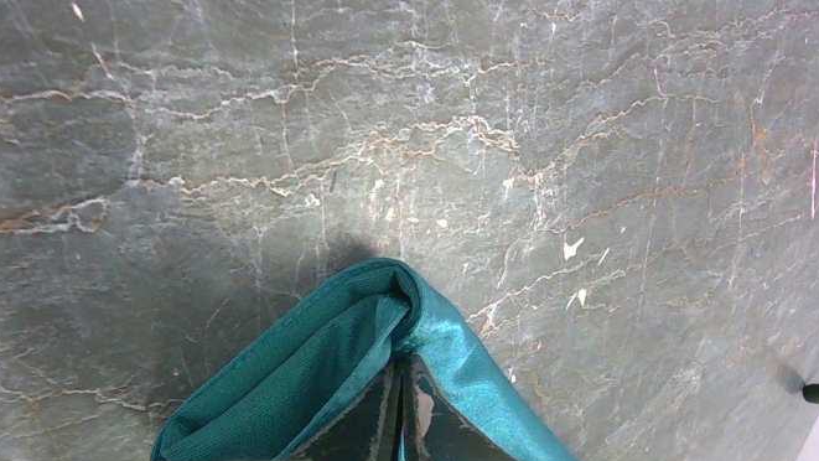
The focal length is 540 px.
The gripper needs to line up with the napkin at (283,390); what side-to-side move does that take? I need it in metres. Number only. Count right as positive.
-0.027
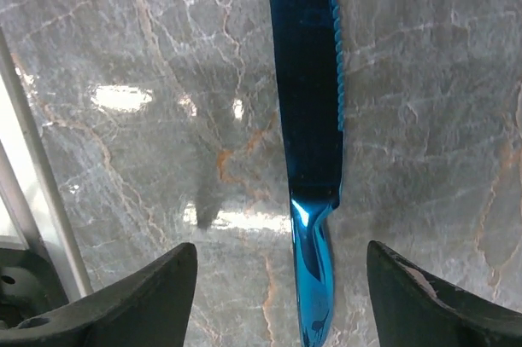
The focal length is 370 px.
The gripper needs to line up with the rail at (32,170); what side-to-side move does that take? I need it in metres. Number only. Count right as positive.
-0.095
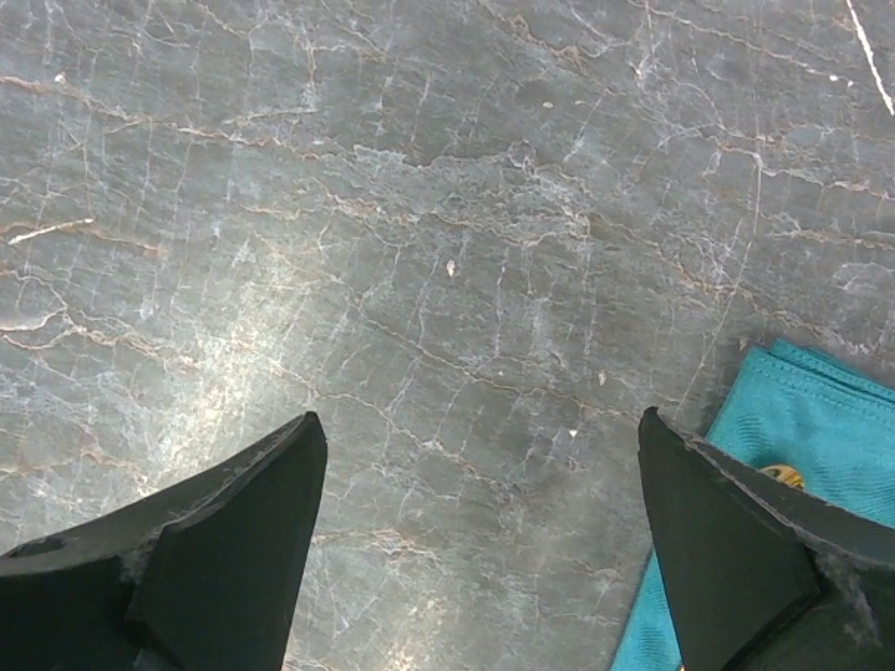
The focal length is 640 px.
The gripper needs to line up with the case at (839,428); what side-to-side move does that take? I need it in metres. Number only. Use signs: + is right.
+0.132
